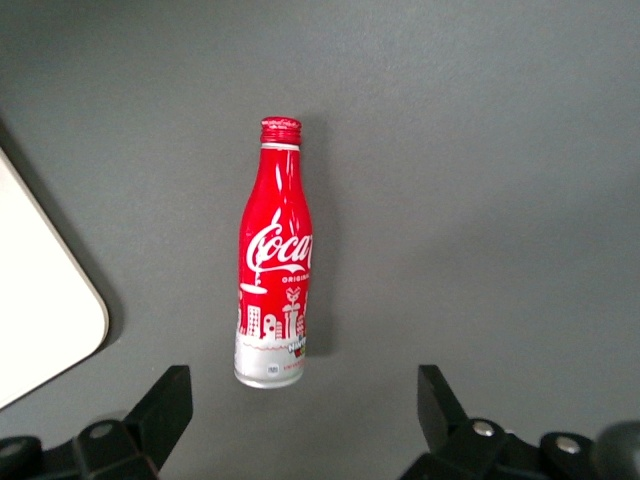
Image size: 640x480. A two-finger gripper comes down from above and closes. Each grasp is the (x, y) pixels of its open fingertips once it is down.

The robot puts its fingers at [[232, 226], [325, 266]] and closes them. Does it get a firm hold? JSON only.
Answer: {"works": true}

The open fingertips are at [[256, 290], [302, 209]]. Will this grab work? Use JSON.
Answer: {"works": false, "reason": "too_narrow"}

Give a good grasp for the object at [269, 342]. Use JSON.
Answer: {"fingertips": [[232, 247], [326, 254]]}

